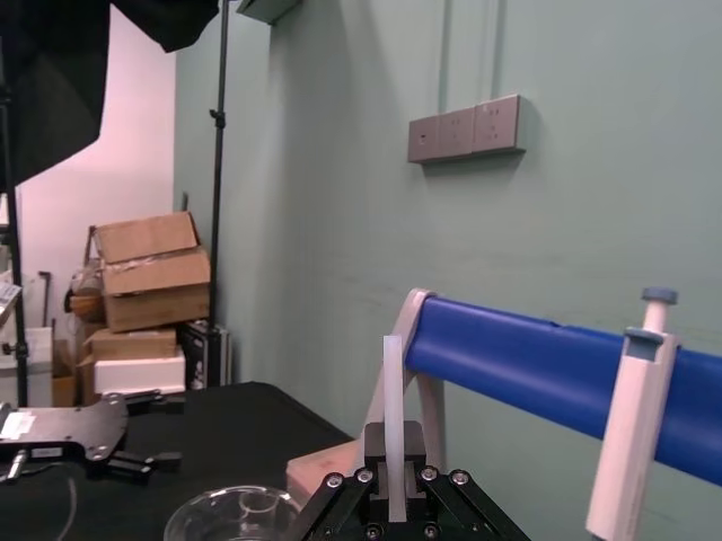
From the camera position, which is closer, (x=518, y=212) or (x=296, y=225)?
(x=518, y=212)

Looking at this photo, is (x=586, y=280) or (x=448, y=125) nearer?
(x=586, y=280)

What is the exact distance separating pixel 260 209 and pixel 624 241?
1257 mm

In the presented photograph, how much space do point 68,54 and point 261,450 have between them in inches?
44.47

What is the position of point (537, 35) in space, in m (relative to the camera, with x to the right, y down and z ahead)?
(0.288, -0.406, 0.737)

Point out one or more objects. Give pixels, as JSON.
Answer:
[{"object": "stirring rod", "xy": [393, 397]}]

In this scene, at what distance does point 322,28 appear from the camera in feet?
4.151

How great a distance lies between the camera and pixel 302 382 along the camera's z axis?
1.394 meters

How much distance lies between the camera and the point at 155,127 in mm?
2497

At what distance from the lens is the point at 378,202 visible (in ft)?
3.550

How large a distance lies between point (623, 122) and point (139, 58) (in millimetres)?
2585

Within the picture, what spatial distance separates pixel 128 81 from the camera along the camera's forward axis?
2390mm

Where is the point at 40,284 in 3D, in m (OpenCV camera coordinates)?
(-1.695, 0.036, 2.292)

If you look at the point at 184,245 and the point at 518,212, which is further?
the point at 184,245

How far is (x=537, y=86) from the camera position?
74.1cm

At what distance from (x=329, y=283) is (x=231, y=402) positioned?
0.513m

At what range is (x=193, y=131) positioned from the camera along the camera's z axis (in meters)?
2.279

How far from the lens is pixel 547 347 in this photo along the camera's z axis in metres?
0.323
